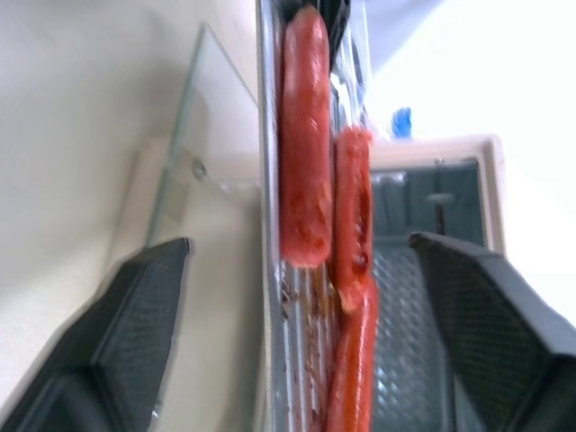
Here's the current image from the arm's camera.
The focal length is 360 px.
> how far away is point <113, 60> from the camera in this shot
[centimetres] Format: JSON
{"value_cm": 17.9}
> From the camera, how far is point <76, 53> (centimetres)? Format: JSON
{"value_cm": 15.9}
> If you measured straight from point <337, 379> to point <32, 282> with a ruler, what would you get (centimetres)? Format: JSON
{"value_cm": 13.3}
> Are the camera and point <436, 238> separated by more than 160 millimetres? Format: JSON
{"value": false}
